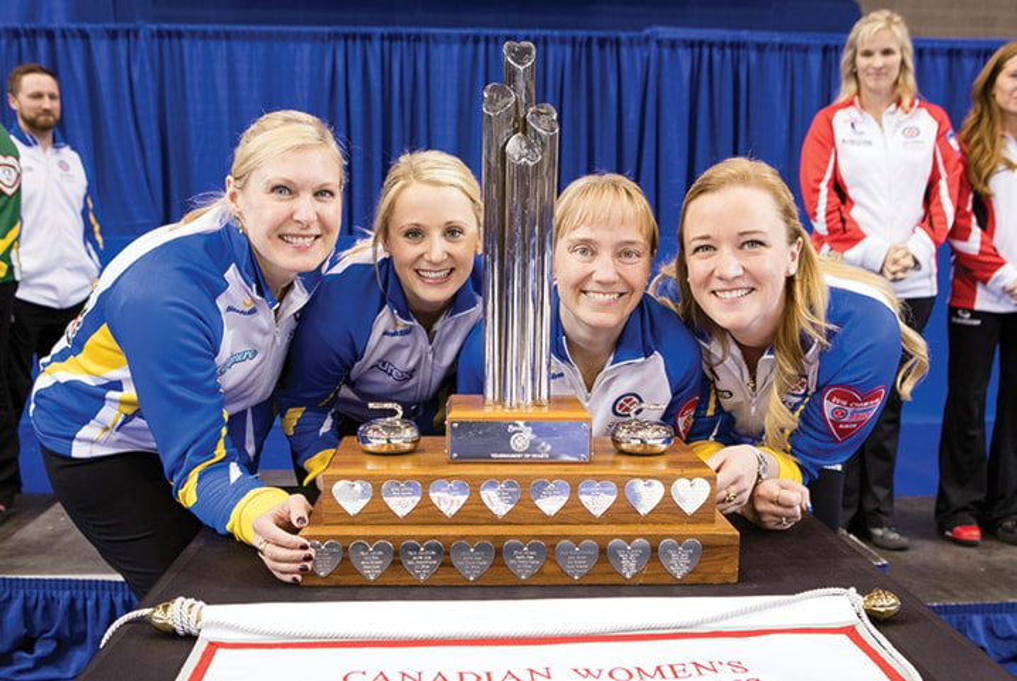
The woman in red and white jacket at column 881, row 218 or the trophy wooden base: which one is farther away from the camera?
the woman in red and white jacket

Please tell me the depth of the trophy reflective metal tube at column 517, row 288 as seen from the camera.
2.10 m

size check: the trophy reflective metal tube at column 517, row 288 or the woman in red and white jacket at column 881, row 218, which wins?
the woman in red and white jacket

